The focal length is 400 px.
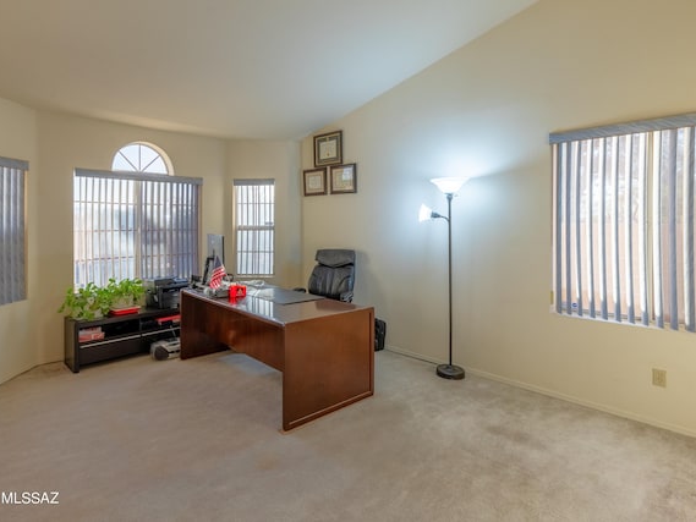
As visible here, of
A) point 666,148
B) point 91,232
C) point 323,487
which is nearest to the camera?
point 323,487

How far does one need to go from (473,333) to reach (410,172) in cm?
160

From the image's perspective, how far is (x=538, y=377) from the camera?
306 cm

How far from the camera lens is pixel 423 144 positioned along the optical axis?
12.2 ft

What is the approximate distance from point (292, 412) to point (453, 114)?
9.05 feet

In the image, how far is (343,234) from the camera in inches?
177

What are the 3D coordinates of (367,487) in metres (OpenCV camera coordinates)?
(0.09, 1.09, 1.91)

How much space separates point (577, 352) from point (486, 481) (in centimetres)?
139

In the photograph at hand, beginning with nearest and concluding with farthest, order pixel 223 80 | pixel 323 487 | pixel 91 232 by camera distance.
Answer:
pixel 323 487, pixel 223 80, pixel 91 232

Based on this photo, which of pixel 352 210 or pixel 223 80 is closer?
pixel 223 80

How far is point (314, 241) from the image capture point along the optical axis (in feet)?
15.8

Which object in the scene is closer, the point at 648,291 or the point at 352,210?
the point at 648,291

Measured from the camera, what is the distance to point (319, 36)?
2.87 meters

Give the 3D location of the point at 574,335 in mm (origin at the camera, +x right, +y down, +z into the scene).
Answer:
(1634, 539, 2878)

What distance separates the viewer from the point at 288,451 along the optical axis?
2.21m

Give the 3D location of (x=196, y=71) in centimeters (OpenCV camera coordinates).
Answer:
(-117, -146, 303)

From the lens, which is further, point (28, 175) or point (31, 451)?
point (28, 175)

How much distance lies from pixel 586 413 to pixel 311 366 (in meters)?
1.90

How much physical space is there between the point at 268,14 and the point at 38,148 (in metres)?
2.50

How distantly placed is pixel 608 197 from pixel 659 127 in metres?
0.48

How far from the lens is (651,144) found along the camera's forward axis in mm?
2516

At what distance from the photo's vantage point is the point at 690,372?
2.43 m

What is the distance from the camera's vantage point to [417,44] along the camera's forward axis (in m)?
3.24
